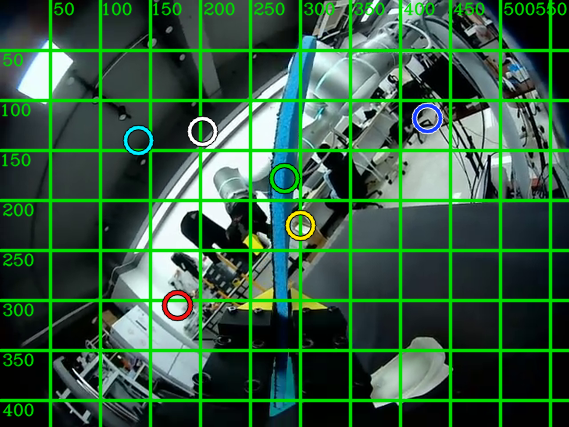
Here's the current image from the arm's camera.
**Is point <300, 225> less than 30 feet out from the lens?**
Yes

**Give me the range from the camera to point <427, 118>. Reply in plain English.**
Roughly 7.8 feet from the viewpoint.

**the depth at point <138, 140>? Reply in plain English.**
It's roughly 6.8 feet from the lens.

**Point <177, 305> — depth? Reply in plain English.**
I'd estimate 10.0 feet.

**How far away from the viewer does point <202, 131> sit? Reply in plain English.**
Looks like 8.9 feet.

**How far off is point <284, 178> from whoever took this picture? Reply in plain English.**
Looks like 0.2 feet.

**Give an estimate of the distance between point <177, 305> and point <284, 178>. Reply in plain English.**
Around 13.3 feet, point to point.

